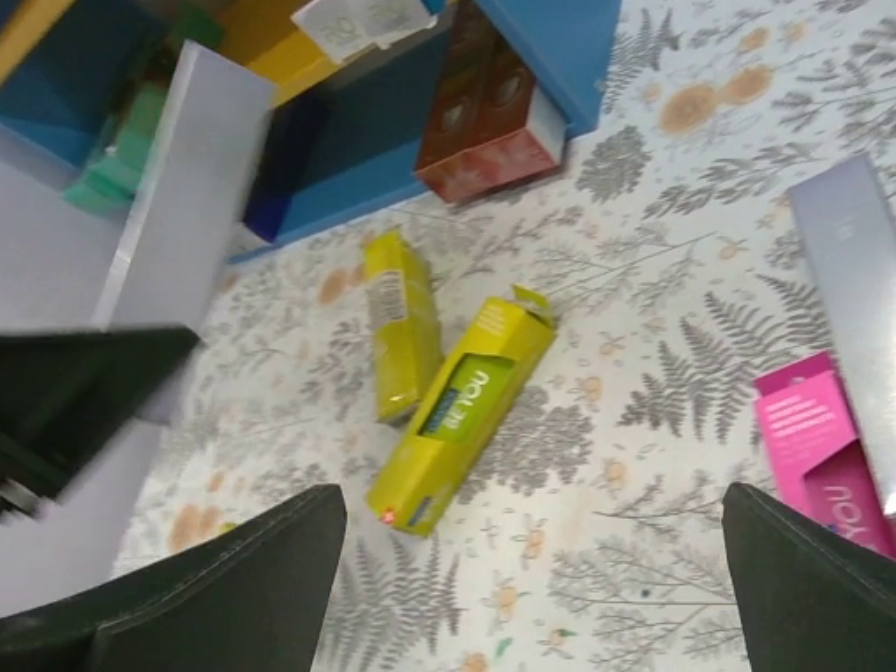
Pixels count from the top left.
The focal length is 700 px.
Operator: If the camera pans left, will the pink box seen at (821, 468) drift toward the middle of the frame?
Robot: No.
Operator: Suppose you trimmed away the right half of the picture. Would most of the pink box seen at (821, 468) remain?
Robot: No.
